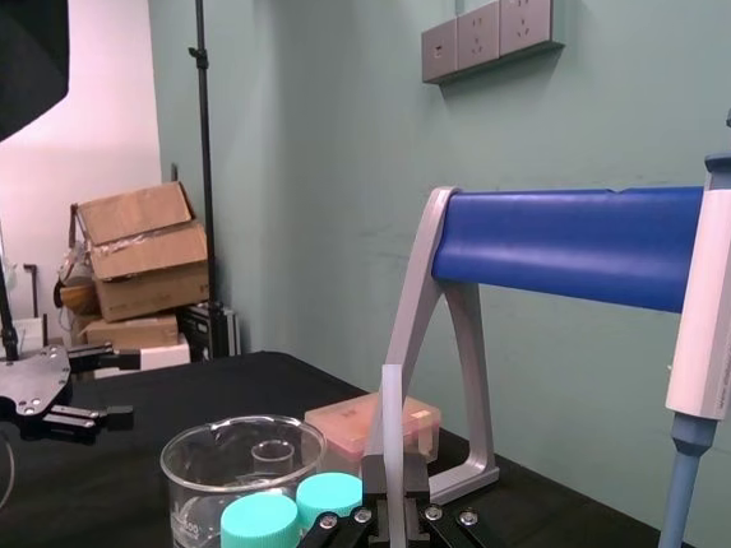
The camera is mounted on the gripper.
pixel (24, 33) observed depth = 1.15 meters
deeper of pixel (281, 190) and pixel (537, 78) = pixel (281, 190)
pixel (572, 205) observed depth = 0.31 meters
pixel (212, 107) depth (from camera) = 1.91 meters
